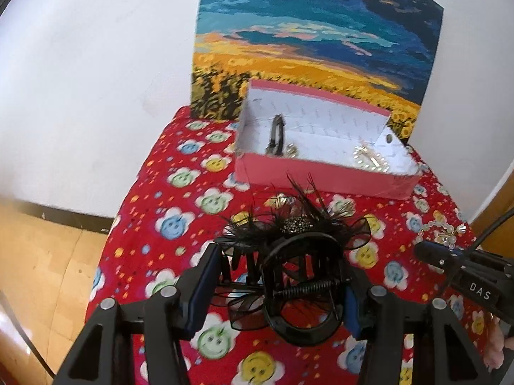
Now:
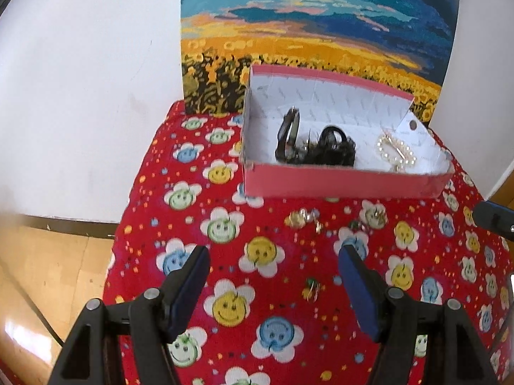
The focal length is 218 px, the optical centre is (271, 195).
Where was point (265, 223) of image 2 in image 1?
[249, 202]
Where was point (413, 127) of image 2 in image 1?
[389, 141]
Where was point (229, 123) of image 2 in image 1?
[227, 128]
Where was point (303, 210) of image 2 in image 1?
[282, 196]
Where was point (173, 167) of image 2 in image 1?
[177, 156]
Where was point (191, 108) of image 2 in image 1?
[196, 113]
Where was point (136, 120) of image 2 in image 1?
[145, 120]
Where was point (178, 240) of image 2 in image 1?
[176, 209]
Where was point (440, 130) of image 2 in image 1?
[420, 147]
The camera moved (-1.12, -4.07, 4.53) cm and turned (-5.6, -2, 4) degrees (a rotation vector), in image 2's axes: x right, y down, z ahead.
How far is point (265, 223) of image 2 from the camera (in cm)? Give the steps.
In image 1: (249, 202)
Lens distortion: small
With the camera's turn undone = (249, 202) rotated by (5.6, 2, -4) degrees = (256, 182)
Parallax in y = 182 - 223 = -41 px
Pixels from centre = 182 - 195 = -13 px
Depth = (focal length * move down - pixels from centre * move ahead) / parallax = (218 * (-4.07) - (-13) * 4.53) / (-41) = (-887.26 - (-58.89)) / (-41) = -828.37 / (-41) = 20.2 cm
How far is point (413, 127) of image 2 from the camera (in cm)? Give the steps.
In image 1: (389, 141)
Lens distortion: too large to triangulate
Depth by eye ≈ 30.3 cm
